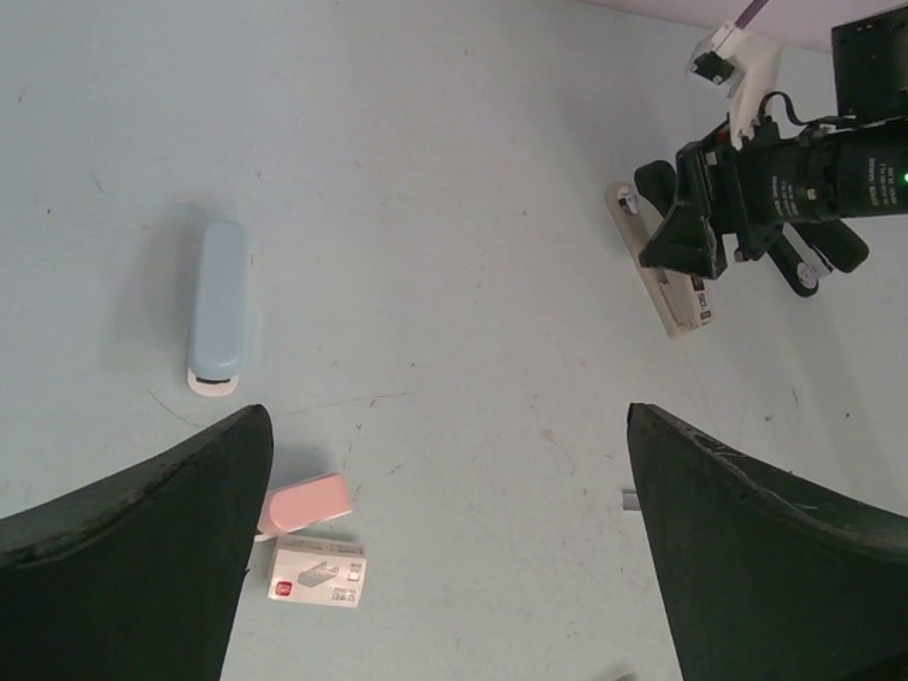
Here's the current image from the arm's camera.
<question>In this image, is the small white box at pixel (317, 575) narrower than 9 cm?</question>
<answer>Yes.</answer>
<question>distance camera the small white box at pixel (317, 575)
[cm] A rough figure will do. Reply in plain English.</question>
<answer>Looking through the camera, the small white box at pixel (317, 575) is about 36 cm away.</answer>
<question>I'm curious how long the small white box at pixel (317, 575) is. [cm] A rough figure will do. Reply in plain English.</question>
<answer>The longest measurement of the small white box at pixel (317, 575) is around 5 cm.</answer>
